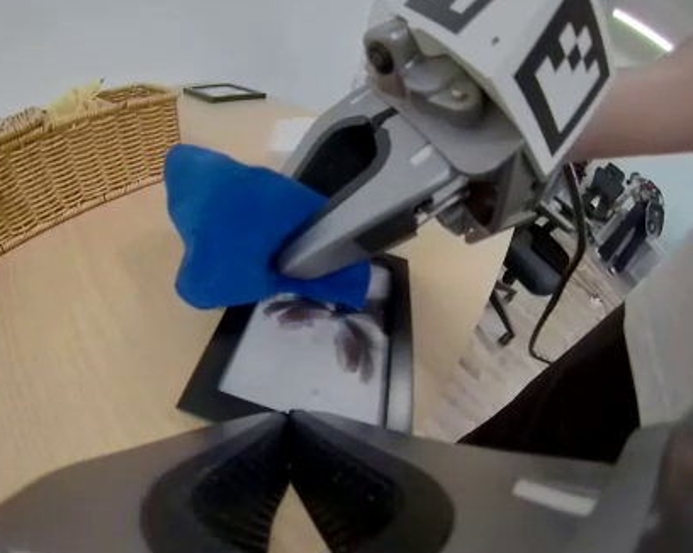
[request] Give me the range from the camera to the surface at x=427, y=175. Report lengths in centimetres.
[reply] 10
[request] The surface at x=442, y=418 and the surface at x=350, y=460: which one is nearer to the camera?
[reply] surface at x=350, y=460
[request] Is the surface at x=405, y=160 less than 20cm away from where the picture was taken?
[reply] yes
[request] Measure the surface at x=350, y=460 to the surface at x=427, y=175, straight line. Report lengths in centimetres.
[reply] 10
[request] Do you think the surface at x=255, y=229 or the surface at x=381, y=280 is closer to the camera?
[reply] surface at x=255, y=229
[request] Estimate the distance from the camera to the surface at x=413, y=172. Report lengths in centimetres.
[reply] 10
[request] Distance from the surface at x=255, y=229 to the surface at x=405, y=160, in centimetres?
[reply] 7
